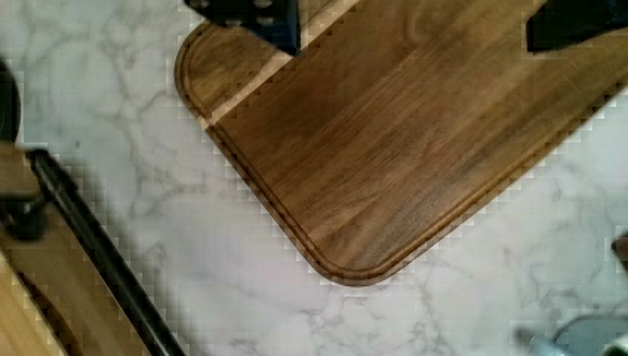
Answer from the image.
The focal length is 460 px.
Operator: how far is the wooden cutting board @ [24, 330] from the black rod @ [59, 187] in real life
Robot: Approximately 11.6 cm.
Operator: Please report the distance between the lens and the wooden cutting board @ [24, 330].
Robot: Approximately 33.2 cm.
